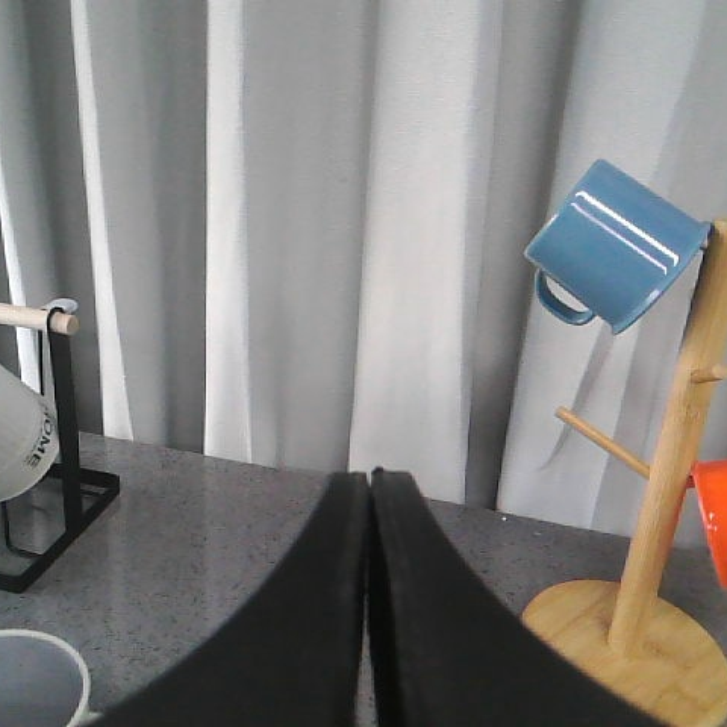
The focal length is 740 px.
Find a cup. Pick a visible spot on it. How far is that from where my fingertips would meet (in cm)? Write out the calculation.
Where the fingertips would meet: pixel (385, 550), depth ≈ 11.7 cm
Cup: pixel (615, 246), depth ≈ 37.2 cm
Forward = object depth - fingertip depth = 37.2 - 11.7 = 25.5 cm
Right of the fingertips ≈ 12.1 cm
Down from the fingertips ≈ -8.2 cm
Distance = sqrt(forward^2 + right^2 + down^2) = sqrt(25.5^2 + 12.1^2 + (-8.2)^2) = 29.4 cm
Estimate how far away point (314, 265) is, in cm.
61.9
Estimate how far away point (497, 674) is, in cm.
6.3
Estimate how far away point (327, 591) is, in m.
0.083
